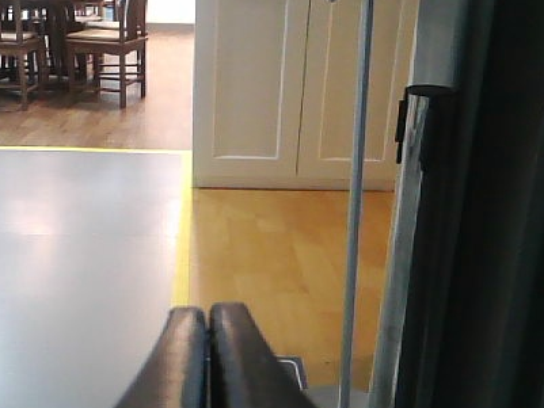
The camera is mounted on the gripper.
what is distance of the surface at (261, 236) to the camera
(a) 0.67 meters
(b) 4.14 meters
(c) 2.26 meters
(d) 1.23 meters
c

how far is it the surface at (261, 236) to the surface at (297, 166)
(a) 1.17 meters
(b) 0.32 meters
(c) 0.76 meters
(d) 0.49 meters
d

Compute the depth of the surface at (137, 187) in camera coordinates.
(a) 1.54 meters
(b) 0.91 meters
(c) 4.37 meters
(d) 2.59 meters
d

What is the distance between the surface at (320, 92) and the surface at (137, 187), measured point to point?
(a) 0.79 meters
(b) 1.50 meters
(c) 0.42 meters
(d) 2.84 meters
a

